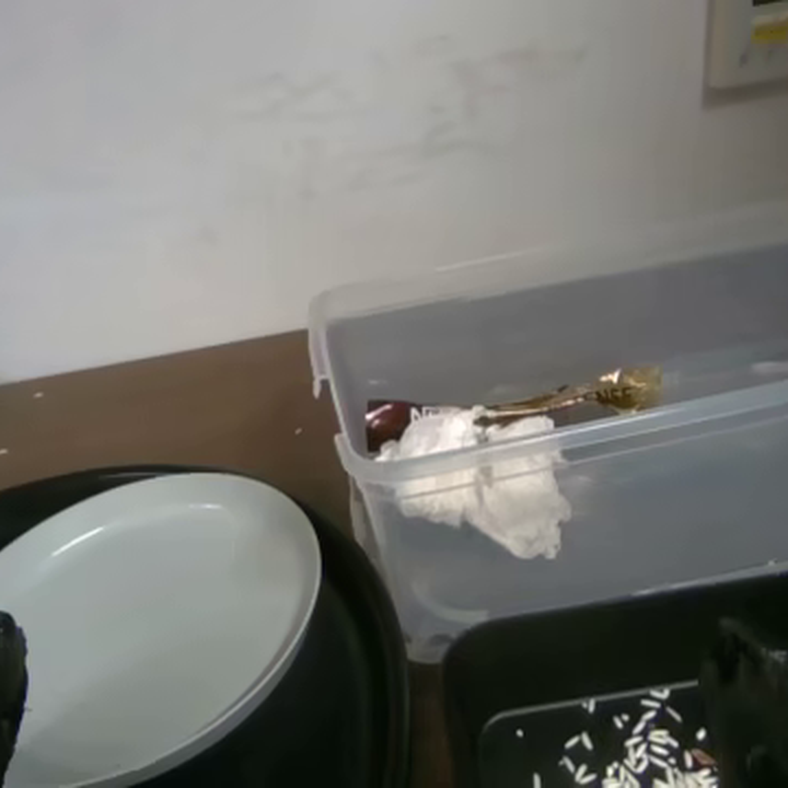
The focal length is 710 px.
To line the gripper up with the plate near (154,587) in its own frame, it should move 10.5 cm left and 16.9 cm down.
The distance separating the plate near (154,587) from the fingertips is 29.2 cm.
